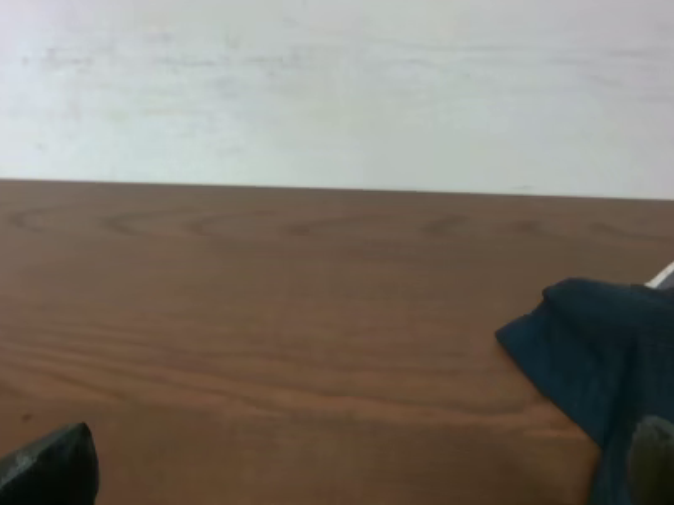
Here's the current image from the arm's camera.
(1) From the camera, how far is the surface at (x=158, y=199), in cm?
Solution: 60.8 cm
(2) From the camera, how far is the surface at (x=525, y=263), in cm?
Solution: 46.3 cm
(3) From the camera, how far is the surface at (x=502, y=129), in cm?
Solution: 53.5 cm
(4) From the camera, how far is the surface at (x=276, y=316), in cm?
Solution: 41.1 cm
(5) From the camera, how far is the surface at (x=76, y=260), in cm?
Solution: 49.8 cm
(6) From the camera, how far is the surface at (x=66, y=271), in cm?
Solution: 48.0 cm
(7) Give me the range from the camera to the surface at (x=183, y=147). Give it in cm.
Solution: 61.6 cm
